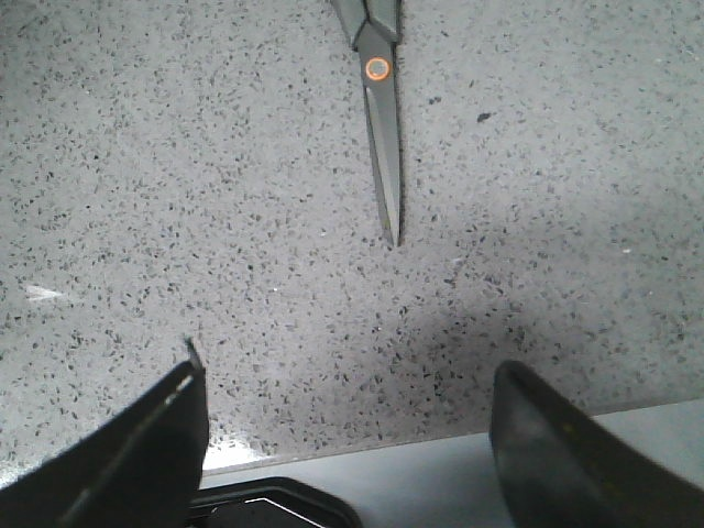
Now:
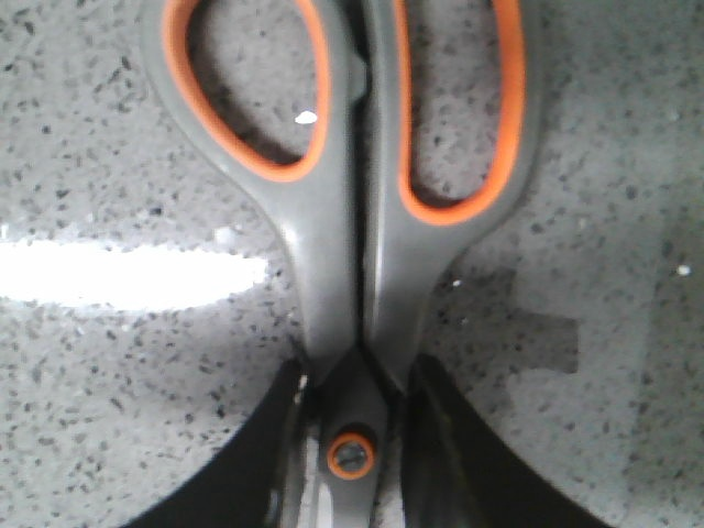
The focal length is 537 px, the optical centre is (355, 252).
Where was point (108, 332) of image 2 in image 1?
[247, 52]
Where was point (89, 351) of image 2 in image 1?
[238, 62]
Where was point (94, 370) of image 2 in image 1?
[241, 71]
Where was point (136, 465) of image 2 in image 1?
[267, 114]
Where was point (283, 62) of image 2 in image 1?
out of view
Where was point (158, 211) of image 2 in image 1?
out of view
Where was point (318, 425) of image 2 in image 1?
[355, 56]
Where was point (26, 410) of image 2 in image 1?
[209, 97]
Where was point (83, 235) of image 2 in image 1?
[231, 12]
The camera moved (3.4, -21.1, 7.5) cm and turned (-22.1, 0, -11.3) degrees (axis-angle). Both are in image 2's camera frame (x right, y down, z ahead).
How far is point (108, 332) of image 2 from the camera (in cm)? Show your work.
Match in image 1: (247, 52)
Lens distortion: small
Corrected for the turn = (247, 52) rotated by (22.1, 0, 11.3) degrees = (294, -264)
Shift in y = -264 - 332 = -596 px
Pixels from centre = -264 - 252 = -516 px
Depth = (focal length * move down - pixels from centre * move ahead) / shift = (537 * (-21.1) - (-516) * 7.5) / (-596) = (-11330.7 - (-3870)) / (-596) = -7460.7 / (-596) = 12.5 cm
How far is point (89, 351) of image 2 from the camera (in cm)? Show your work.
Match in image 1: (238, 62)
Lens distortion: small
Corrected for the turn = (238, 62) rotated by (22.1, 0, 11.3) degrees = (281, -251)
Shift in y = -251 - 351 = -602 px
Pixels from centre = -251 - 252 = -503 px
Depth = (focal length * move down - pixels from centre * move ahead) / shift = (537 * (-21.1) - (-503) * 7.5) / (-602) = (-11330.7 - (-3772.5)) / (-602) = -7558.2 / (-602) = 12.6 cm
